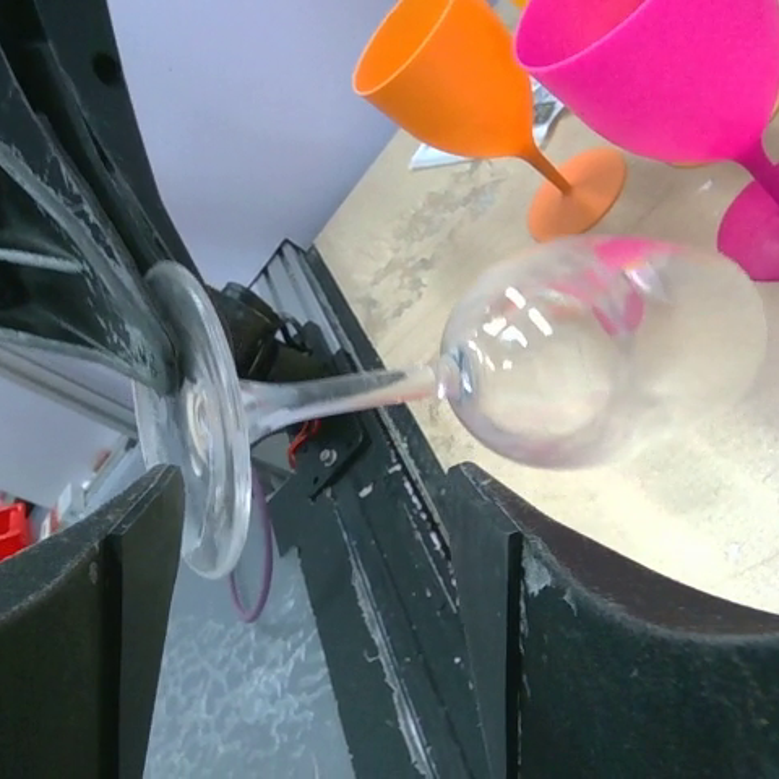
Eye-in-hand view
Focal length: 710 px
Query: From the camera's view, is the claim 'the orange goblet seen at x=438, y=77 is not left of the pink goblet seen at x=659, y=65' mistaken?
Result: yes
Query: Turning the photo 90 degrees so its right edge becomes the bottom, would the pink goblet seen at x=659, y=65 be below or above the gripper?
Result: below
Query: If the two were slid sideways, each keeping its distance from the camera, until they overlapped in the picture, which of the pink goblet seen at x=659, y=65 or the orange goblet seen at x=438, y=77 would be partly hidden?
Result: the orange goblet
